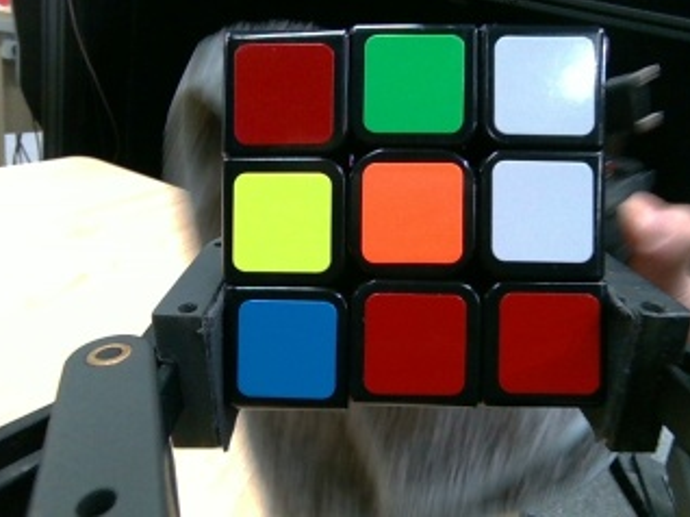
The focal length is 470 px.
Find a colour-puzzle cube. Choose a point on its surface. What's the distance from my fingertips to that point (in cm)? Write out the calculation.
Where the fingertips would meet: at (388, 264), depth ~ 11.2 cm
Colour-puzzle cube: at (413, 181), depth ~ 7.8 cm
Forward = object depth - fingertip depth = 7.8 - 11.2 = -3.4 cm
Right of the fingertips ~ 0.1 cm
Down from the fingertips ~ -1.4 cm
Straight-line distance = sqrt(forward**2 + right**2 + down**2) = sqrt((-3.4)**2 + 0.1**2 + (-1.4)**2) = 3.7 cm
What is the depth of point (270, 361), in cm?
8.1
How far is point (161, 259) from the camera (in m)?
0.432
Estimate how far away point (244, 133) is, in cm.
7.9
